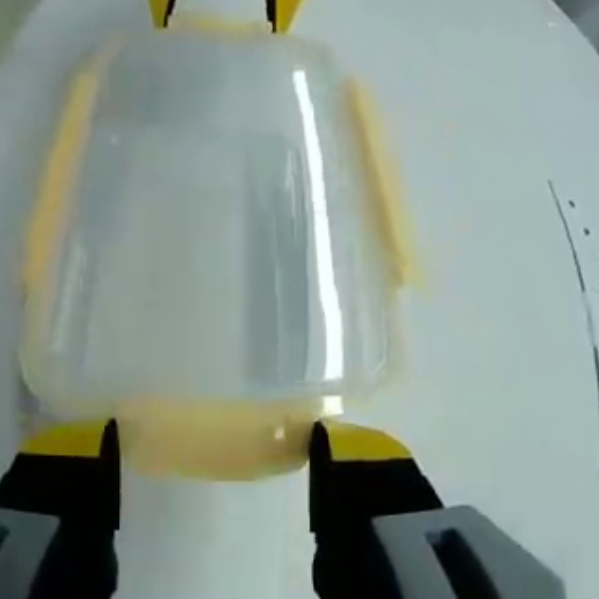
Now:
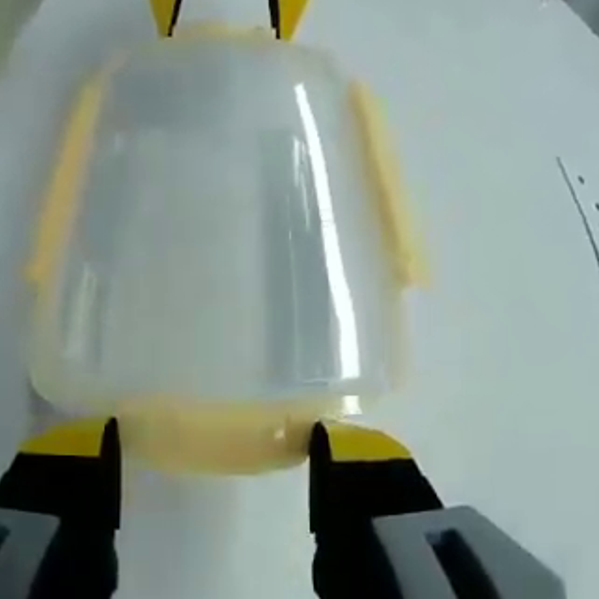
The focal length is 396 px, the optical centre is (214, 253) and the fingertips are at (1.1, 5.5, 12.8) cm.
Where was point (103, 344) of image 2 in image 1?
[91, 338]
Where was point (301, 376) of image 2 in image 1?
[284, 376]
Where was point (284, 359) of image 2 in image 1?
[268, 359]
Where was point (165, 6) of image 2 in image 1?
out of view
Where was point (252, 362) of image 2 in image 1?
[238, 362]
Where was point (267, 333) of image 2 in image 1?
[246, 332]
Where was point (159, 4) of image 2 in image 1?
out of view
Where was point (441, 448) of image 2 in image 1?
[435, 451]
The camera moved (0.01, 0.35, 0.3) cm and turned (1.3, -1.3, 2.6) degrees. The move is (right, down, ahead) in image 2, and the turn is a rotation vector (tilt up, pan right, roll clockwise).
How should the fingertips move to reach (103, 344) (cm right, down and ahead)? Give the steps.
Same point in image 1: (91, 338)
Lens distortion: small
Without the rotation = (91, 338) rotated by (-1.3, 1.3, -2.6) degrees = (104, 352)
Shift in y = 352 − 344 = 8 px, too small to triangulate
Depth ≈ 19.6 cm
Right of the camera ≈ -5.8 cm
Down from the camera ≈ 4.7 cm
From the fingertips = (right, down, depth) − fingertips = (-5.8, 4.7, 19.6) − (1.1, 5.5, 12.8) = (-6.9, -0.8, 6.8) cm
Between the fingers? no
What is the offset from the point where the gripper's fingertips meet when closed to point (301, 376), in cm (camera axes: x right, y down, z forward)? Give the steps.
Same point in image 1: (284, 376)
Lens distortion: small
Without the rotation = (284, 376) rotated by (-1.3, 1.3, -2.6) degrees = (300, 383)
Shift in y = 383 − 376 = 7 px, too small to triangulate
Depth ≈ 19.4 cm
Right of the camera ≈ 4.5 cm
Down from the camera ≈ 6.3 cm
From the fingertips = (right, down, depth) − fingertips = (4.5, 6.3, 19.4) − (1.1, 5.5, 12.8) = (3.4, 0.8, 6.6) cm
Between the fingers? no
